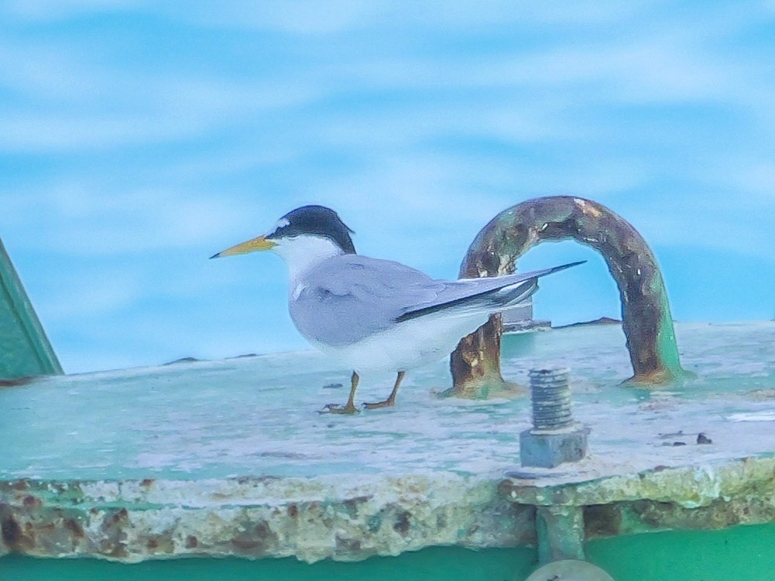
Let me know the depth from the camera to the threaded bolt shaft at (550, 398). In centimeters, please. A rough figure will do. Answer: 79 centimetres
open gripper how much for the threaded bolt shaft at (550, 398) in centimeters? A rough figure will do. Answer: 2 centimetres
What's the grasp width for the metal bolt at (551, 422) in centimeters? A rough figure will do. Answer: 3 centimetres
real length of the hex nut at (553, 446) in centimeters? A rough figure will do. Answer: 3 centimetres
